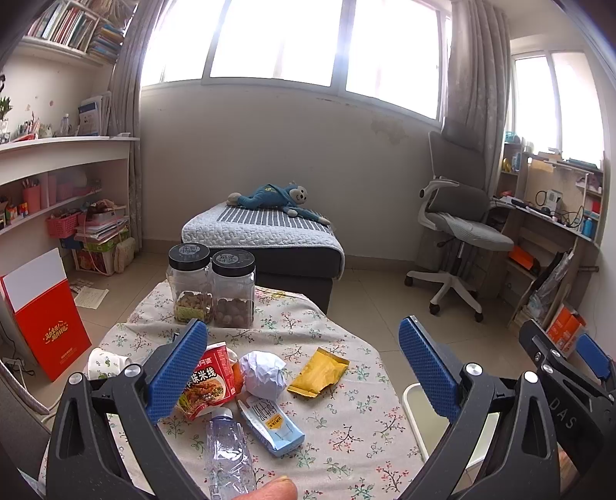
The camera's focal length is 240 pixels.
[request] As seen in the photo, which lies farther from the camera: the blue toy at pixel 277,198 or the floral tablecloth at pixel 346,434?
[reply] The blue toy.
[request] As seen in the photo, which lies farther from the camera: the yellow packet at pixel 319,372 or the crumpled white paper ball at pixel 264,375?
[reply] The yellow packet.
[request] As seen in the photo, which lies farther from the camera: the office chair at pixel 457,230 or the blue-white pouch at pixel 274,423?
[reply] The office chair.
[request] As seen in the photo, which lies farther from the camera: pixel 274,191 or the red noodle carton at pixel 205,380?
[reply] Pixel 274,191.
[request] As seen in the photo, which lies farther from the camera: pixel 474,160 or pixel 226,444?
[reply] Pixel 474,160.
